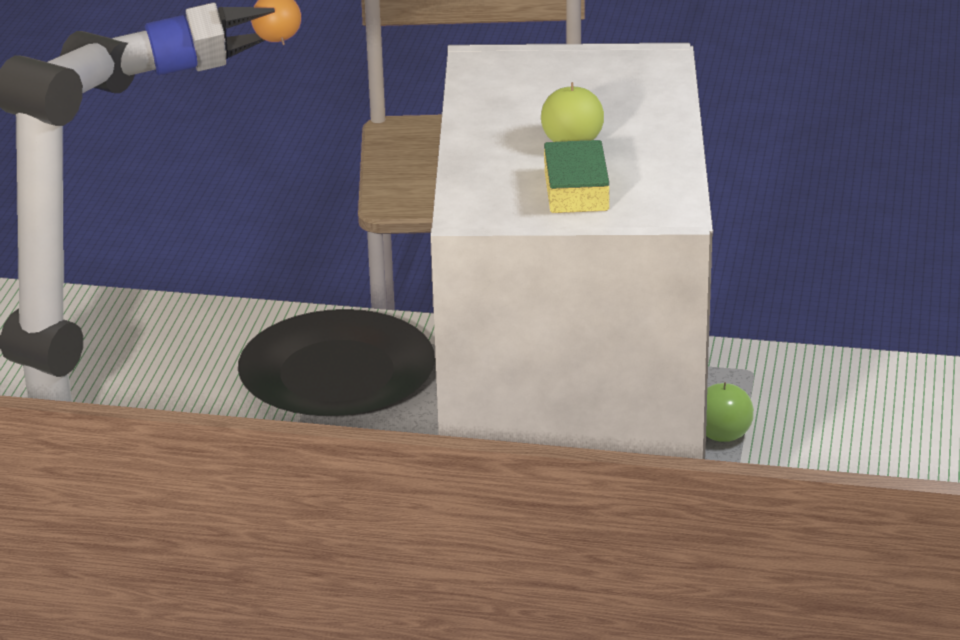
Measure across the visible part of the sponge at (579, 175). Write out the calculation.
Real size ≈ 6.8 cm
Edge pixels: (545, 177), (607, 175)
Size in the image = √((607 − 545)² + (177 − 175)²) = 62 px
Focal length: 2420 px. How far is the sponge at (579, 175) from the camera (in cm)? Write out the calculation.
Depth = focal length × real size ÷ size in the image = 2420 × 6.8 ÷ 62 = 265.4 cm
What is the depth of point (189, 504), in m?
2.441
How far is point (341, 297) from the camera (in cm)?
502.6
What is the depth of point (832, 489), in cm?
228.3
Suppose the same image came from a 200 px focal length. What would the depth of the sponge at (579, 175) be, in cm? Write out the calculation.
Depth = focal length × real size ÷ size in the image = 200 × 6.8 ÷ 62 = 21.9 cm
